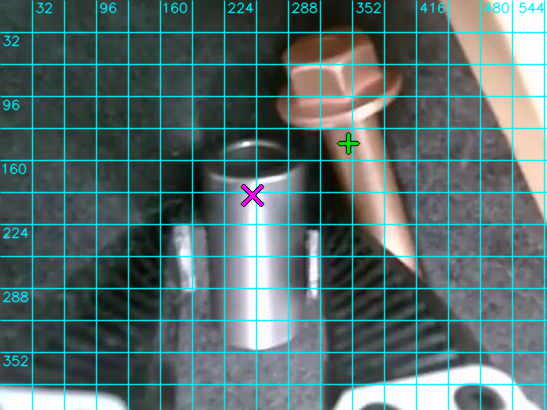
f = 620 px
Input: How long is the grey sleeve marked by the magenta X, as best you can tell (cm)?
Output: 3.9
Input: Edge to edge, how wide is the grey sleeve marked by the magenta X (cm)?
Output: 1.7
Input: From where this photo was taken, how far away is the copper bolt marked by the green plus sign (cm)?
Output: 11.2
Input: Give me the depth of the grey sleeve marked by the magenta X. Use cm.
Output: 10.4
